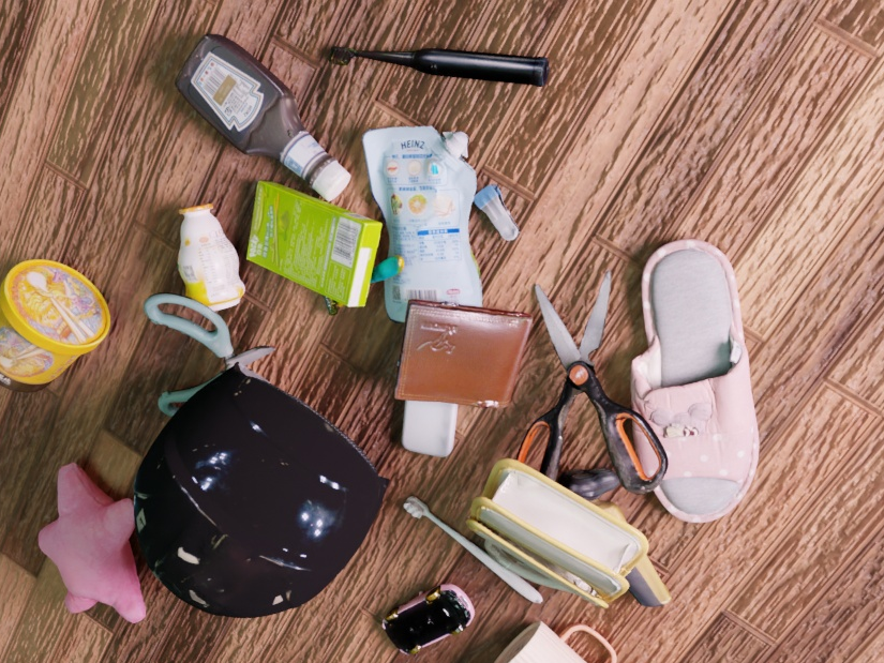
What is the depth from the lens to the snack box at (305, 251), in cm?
97.7
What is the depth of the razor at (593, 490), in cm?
98.1
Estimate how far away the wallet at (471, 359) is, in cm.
95.9
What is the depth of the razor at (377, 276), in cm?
97.6
